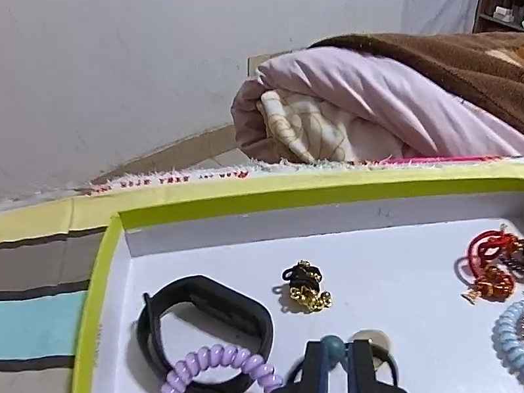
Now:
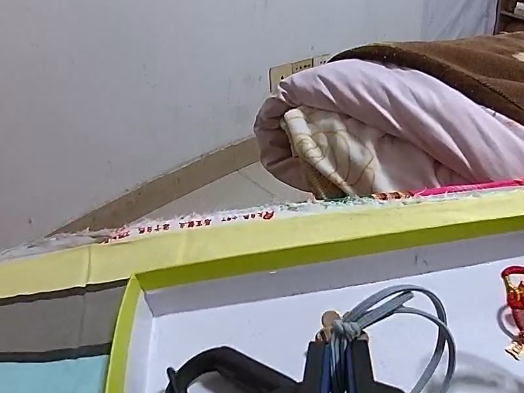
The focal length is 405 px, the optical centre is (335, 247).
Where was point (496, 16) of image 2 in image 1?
[475, 19]
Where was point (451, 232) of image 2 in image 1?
[412, 189]
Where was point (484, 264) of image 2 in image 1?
[443, 223]
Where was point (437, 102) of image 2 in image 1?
[408, 88]
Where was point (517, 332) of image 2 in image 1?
[473, 281]
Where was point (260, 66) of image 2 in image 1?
[239, 55]
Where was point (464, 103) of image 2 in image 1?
[434, 91]
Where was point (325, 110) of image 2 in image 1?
[301, 93]
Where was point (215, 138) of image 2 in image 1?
[191, 124]
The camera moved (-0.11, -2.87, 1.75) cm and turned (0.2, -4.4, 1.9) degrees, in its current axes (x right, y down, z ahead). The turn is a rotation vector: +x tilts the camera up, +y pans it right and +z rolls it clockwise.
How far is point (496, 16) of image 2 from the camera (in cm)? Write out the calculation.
Same point in image 1: (475, 19)
Lens distortion: too large to triangulate
Depth by eye ≈ 189.4 cm
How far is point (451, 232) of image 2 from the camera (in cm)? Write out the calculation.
Same point in image 1: (412, 189)
Lens distortion: small
With the camera's turn undone = (412, 189) rotated by (-0.2, 4.4, -1.9) degrees = (443, 186)
Shift in y = 186 - 232 = -46 px
Pixels from centre = 186 - 247 = -61 px
Depth = (focal length · move down - pixels from centre · move ahead) / shift = (405 · (-2.87) - (-61) · 1.75) / (-46) = (-1162.35 - (-106.75)) / (-46) = -1055.6 / (-46) = 22.9 cm
